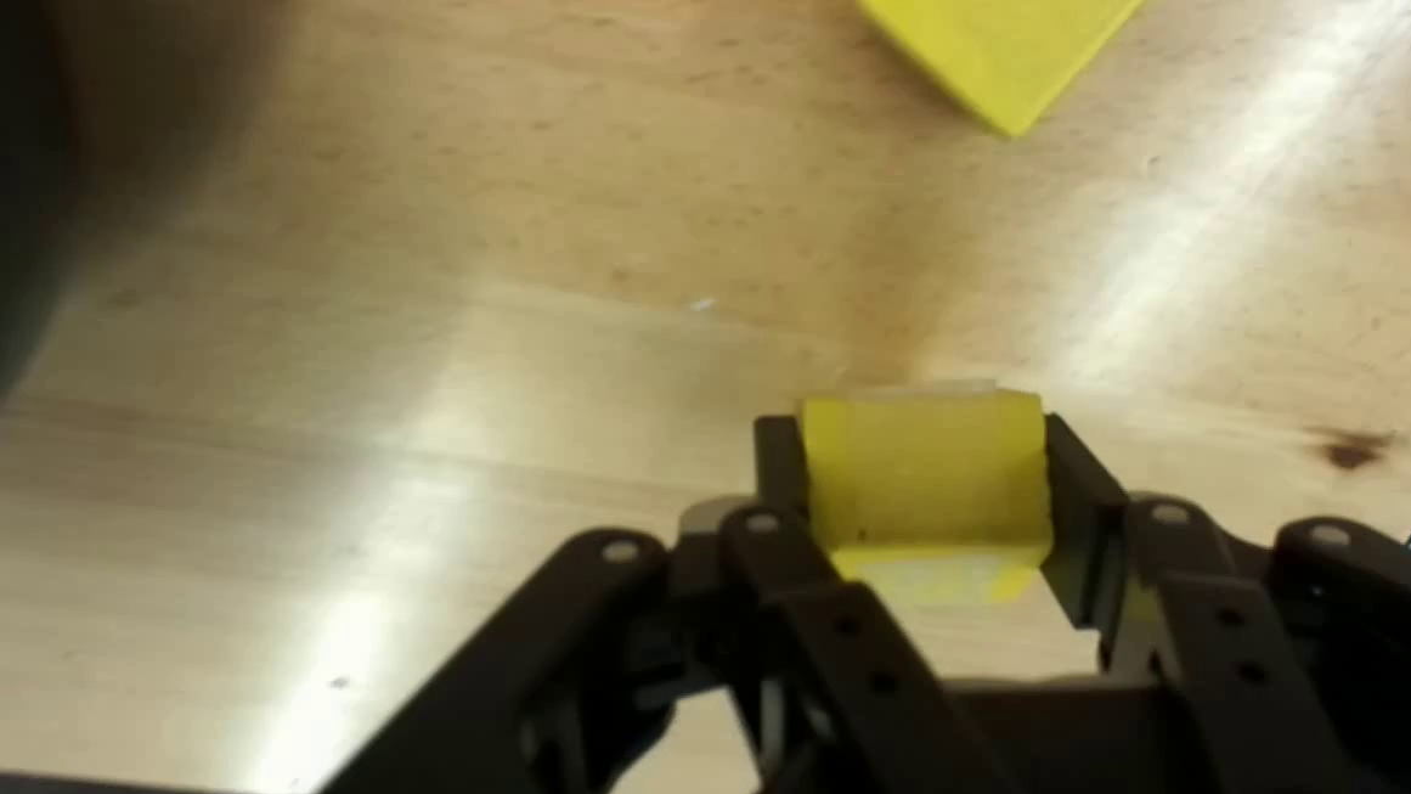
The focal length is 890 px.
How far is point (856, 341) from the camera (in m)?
0.204
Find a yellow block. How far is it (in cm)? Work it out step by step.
Location: (926, 460)
Opposite edges: (921, 393), (934, 603)
Size in pixels = sqrt((934 - 921)^2 + (603 - 393)^2) = 210 px
Physical size: about 3.8 cm
Depth = focal length * physical size / size in pixels = 890 * 3.8 / 210 = 16.1 cm
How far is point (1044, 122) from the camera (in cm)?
18.3
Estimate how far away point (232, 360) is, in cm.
20.7
